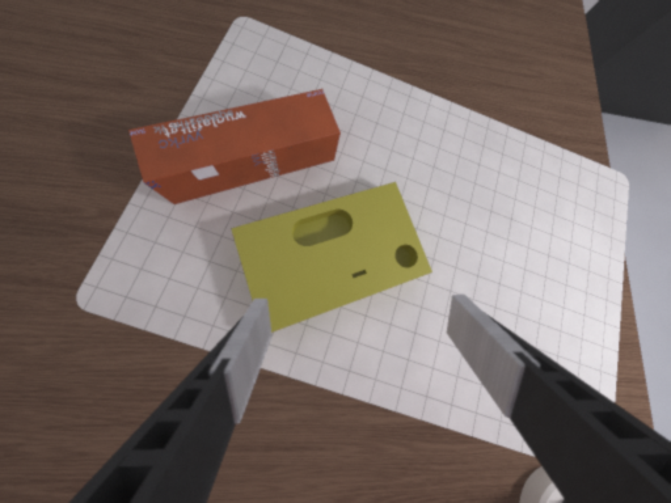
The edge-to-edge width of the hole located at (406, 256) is 2.5cm.
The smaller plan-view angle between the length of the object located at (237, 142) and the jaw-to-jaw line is 20°.
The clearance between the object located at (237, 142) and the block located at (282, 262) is 5.2cm.
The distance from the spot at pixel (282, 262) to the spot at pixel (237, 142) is 11.8cm.
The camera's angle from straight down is 13°.
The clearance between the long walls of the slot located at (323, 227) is 2.9cm.
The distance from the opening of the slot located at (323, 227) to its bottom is 1.8cm.
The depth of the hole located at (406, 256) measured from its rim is 1.7cm.
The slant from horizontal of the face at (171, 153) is 0°.
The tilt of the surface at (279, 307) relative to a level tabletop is 0°.
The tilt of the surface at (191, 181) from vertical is 0°.
